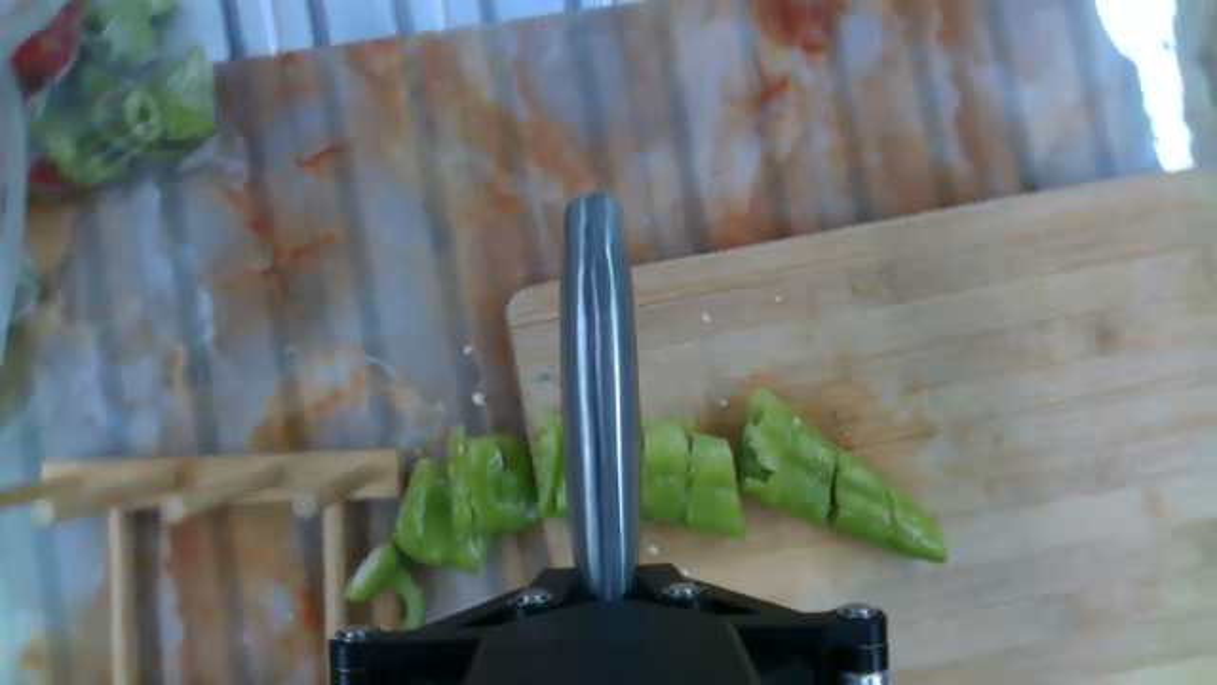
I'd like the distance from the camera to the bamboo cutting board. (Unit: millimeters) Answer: about 396 mm
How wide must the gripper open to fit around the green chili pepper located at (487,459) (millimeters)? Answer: about 36 mm
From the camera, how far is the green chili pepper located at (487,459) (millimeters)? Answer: about 381 mm
